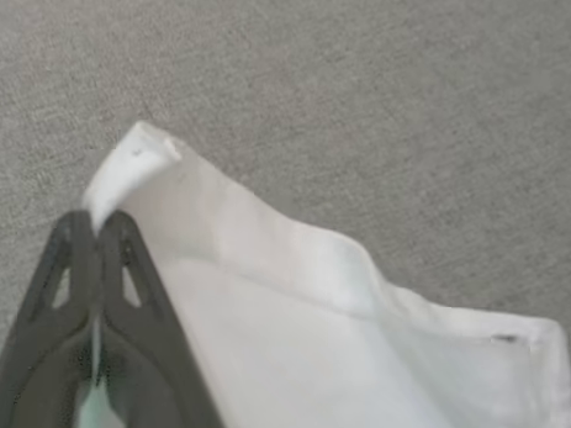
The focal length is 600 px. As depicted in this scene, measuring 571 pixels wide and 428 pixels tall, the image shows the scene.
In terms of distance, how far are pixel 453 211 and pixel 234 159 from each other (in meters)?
0.06

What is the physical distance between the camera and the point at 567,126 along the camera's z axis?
0.677 feet

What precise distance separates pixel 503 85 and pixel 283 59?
0.07 meters

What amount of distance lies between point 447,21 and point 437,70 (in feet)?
0.07

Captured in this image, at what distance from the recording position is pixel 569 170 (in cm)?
19.8

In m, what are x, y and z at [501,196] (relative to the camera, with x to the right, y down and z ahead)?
(0.053, -0.005, 0.178)

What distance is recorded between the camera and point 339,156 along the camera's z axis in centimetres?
18.0

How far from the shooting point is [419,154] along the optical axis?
0.613 ft

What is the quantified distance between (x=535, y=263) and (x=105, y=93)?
11.9cm

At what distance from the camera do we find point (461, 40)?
212 mm

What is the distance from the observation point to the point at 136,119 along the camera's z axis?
16.7 cm

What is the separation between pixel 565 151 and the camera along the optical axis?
201 millimetres

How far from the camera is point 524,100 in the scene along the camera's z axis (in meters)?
0.21

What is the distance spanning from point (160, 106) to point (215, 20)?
0.04 m

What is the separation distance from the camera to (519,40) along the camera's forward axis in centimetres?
21.9

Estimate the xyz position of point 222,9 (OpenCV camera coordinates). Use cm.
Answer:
(-1.9, -6.6, 19.4)

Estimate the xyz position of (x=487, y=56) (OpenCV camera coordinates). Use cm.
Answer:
(6.1, -5.0, 21.2)
